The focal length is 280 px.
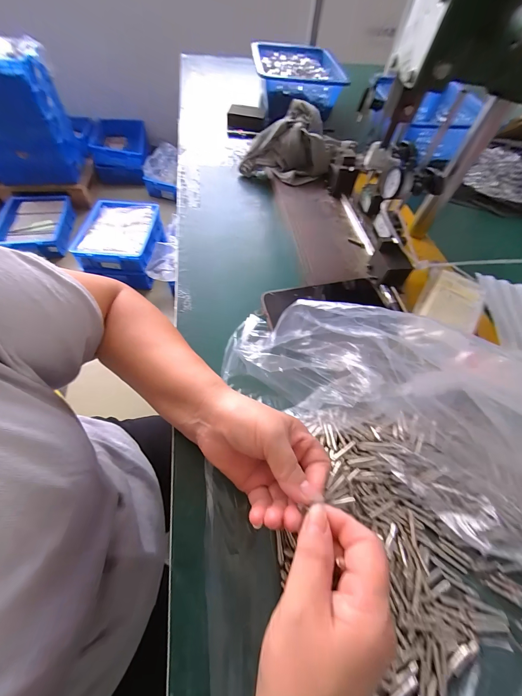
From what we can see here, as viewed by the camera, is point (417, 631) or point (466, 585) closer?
point (417, 631)

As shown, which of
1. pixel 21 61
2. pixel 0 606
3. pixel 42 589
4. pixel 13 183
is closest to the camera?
pixel 0 606

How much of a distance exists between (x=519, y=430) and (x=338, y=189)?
0.475 metres

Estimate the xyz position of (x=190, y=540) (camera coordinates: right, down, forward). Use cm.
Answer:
(-6.1, 16.8, 24.5)

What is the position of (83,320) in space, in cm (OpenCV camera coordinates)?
(-17.1, -2.6, 27.0)

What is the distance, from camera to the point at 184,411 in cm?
26.1

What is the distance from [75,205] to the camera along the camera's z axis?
5.663 ft

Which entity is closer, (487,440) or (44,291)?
(44,291)

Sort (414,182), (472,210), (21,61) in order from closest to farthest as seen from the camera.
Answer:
(414,182)
(472,210)
(21,61)

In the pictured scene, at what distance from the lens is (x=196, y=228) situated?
501 millimetres

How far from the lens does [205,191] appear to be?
22.51 inches

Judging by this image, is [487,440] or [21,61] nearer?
[487,440]

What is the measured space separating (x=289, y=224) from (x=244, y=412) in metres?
0.382

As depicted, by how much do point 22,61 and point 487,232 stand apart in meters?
2.221

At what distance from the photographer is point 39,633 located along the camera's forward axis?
0.186 m

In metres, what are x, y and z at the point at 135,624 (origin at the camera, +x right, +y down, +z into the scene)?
(-0.144, 0.317, 0.322)

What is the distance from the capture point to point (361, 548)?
0.589ft

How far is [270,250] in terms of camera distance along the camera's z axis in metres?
0.476

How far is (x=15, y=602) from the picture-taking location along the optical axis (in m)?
0.174

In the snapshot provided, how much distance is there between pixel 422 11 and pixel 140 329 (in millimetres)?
423

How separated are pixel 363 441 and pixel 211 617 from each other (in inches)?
7.79

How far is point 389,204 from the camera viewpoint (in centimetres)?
40.7

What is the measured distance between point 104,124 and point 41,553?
2.776 meters
